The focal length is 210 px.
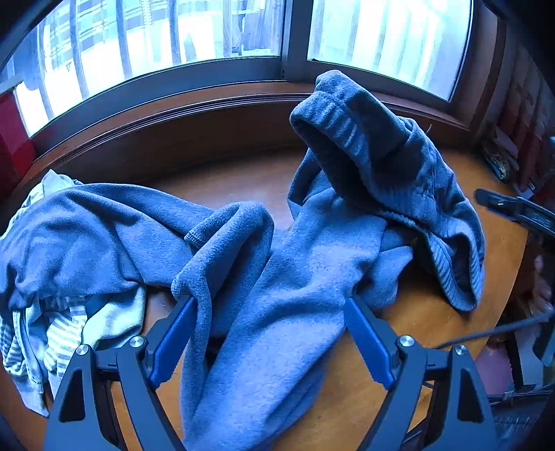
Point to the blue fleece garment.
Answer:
(298, 277)

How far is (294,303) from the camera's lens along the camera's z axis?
129 mm

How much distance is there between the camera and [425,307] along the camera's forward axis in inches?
8.51

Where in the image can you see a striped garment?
(59, 333)

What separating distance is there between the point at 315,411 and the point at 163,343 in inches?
6.74

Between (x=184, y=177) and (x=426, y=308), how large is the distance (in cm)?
41.8

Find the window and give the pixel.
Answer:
(208,42)

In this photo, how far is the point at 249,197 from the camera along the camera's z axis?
0.31 m

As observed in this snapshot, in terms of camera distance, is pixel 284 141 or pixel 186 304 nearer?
pixel 186 304

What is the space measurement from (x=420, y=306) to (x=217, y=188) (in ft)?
1.11

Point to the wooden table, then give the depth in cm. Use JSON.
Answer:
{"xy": [433, 319], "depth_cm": 20.5}

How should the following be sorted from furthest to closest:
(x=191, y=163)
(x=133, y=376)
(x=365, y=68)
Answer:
(x=365, y=68), (x=191, y=163), (x=133, y=376)

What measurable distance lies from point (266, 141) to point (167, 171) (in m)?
0.19

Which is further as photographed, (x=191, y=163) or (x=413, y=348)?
(x=191, y=163)

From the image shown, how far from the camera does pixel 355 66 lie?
0.49m

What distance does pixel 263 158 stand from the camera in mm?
369

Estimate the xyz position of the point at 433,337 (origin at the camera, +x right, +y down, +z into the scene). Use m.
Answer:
(0.201, 0.134, 0.191)

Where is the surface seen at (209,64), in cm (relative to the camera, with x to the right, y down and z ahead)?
(-15.4, -39.5, 37.4)

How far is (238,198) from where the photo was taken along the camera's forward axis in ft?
1.01

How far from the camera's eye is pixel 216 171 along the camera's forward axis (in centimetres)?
34.0

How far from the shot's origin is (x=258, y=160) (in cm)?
36.5
